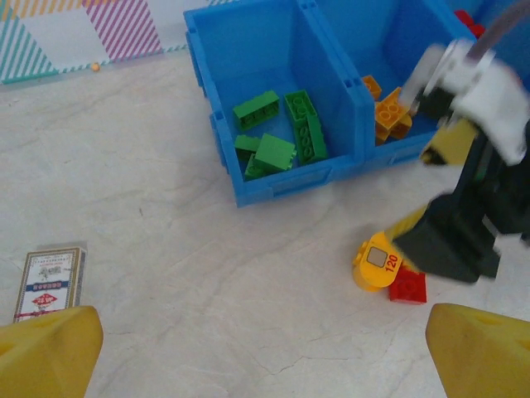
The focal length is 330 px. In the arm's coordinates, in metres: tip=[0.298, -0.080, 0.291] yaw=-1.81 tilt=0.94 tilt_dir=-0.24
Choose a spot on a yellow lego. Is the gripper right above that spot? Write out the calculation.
Yellow lego: at (378, 261)
Going straight down, the gripper lands at: (261, 358)
Error right in the image ≈ 0.124 m
Error up in the image ≈ 0.091 m
Image right, in the arm's axes = (cos(yaw), sin(yaw)) = (cos(-1.81), sin(-1.81)) = (-0.237, -0.972)
Image up, in the arm's axes = (-sin(yaw), cos(yaw)) = (0.972, -0.237)
Move = error right × image right + error up × image up = 0.124 × (-0.237, -0.972) + 0.091 × (0.972, -0.237) = (0.059, -0.142) m
Target = tip + move = (0.298, -0.080) + (0.059, -0.142) = (0.357, -0.222) m
Length of the move = √(0.059² + (-0.142)²) = 0.154 m
Lined up (within 0.02 m)? 0.154 ≥ 0.02, so no
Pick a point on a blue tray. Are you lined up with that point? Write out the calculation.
Blue tray: at (254, 47)
Going straight down, the gripper lands at: (261, 358)
Error right in the image ≈ -0.006 m
Error up in the image ≈ 0.383 m
Image right, in the arm's axes = (cos(yaw), sin(yaw)) = (cos(-1.81), sin(-1.81)) = (-0.237, -0.972)
Image up, in the arm's axes = (-sin(yaw), cos(yaw)) = (0.972, -0.237)
Move = error right × image right + error up × image up = -0.006 × (-0.237, -0.972) + 0.383 × (0.972, -0.237) = (0.374, -0.085) m
Target = tip + move = (0.298, -0.080) + (0.374, -0.085) = (0.672, -0.165) m
Length of the move = √(0.374² + (-0.085)²) = 0.384 m
Lined up (within 0.02 m)? 0.384 ≥ 0.02, so no
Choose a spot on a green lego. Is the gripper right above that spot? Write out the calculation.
Green lego: at (262, 108)
Going straight down, the gripper lands at: (261, 358)
Error right in the image ≈ 0.004 m
Error up in the image ≈ 0.301 m
Image right, in the arm's axes = (cos(yaw), sin(yaw)) = (cos(-1.81), sin(-1.81)) = (-0.237, -0.972)
Image up, in the arm's axes = (-sin(yaw), cos(yaw)) = (0.972, -0.237)
Move = error right × image right + error up × image up = 0.004 × (-0.237, -0.972) + 0.301 × (0.972, -0.237) = (0.292, -0.075) m
Target = tip + move = (0.298, -0.080) + (0.292, -0.075) = (0.590, -0.155) m
Length of the move = √(0.292² + (-0.075)²) = 0.301 m
Lined up (within 0.02 m)? 0.301 ≥ 0.02, so no
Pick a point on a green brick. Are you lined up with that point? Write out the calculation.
Green brick: at (245, 144)
Going straight down, the gripper lands at: (261, 358)
Error right in the image ≈ -0.018 m
Error up in the image ≈ 0.238 m
Image right, in the arm's axes = (cos(yaw), sin(yaw)) = (cos(-1.81), sin(-1.81)) = (-0.237, -0.972)
Image up, in the arm's axes = (-sin(yaw), cos(yaw)) = (0.972, -0.237)
Move = error right × image right + error up × image up = -0.018 × (-0.237, -0.972) + 0.238 × (0.972, -0.237) = (0.236, -0.039) m
Target = tip + move = (0.298, -0.080) + (0.236, -0.039) = (0.534, -0.119) m
Length of the move = √(0.236² + (-0.039)²) = 0.239 m
Lined up (within 0.02 m)? 0.239 ≥ 0.02, so no
